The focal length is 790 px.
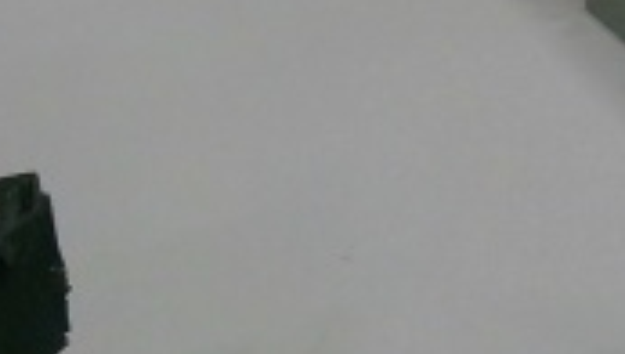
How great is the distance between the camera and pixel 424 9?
308 mm

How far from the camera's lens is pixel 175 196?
0.237 metres

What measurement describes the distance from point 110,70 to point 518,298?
0.160 meters

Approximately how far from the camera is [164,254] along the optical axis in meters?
0.222

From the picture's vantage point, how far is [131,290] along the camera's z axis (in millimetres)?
213

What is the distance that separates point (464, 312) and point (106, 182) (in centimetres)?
11.4

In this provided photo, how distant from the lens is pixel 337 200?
0.236 metres

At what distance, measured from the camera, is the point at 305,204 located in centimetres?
23.5

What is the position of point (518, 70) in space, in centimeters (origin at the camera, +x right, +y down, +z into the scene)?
(7.4, -3.8, 28.0)

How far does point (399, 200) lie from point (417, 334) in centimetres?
4.7

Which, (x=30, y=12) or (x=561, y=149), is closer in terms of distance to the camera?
(x=561, y=149)

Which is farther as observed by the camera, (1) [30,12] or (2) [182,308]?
(1) [30,12]

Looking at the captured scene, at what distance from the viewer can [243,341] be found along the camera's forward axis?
0.202 metres

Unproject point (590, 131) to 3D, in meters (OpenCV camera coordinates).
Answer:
(0.093, -0.015, 0.258)

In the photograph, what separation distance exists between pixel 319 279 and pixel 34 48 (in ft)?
0.480

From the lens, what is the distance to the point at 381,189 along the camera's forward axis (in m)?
0.239

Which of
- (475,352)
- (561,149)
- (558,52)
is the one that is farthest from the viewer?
(558,52)

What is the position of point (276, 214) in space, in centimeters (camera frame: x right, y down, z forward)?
(-1.0, 1.1, 23.2)

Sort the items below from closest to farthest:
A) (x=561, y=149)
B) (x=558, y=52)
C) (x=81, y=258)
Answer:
(x=81, y=258) → (x=561, y=149) → (x=558, y=52)

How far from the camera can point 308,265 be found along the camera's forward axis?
219mm

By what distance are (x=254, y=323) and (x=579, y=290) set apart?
0.089 metres

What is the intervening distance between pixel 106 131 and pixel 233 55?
0.056 m

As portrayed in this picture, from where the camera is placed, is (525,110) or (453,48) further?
(453,48)
